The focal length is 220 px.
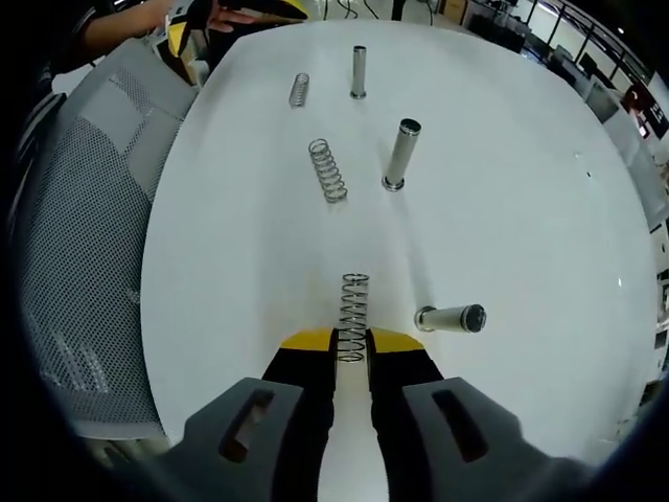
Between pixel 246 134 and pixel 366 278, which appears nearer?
pixel 366 278

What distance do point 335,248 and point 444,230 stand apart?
0.260 ft

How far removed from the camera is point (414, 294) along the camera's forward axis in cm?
13.1

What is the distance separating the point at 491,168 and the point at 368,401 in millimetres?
223

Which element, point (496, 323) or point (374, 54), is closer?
point (496, 323)

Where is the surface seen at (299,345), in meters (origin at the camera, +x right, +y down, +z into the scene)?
(-0.020, 0.048, 0.092)

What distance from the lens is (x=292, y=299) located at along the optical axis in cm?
12.8

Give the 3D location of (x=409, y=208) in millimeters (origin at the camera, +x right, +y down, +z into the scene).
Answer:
(47, -23, 154)

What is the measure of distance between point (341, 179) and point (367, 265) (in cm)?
6.8

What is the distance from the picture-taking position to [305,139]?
179 millimetres

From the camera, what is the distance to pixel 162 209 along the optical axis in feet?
0.498

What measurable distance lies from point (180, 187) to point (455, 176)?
246 mm

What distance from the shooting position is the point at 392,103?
0.675ft

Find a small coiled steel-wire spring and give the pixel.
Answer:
(354, 303)

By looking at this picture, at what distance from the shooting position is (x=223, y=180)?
162mm

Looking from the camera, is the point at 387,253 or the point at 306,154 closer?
the point at 387,253

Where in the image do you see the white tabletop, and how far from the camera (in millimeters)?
(502, 208), 158 millimeters

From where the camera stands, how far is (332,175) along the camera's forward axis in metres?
0.163

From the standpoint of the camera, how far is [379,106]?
0.662 ft
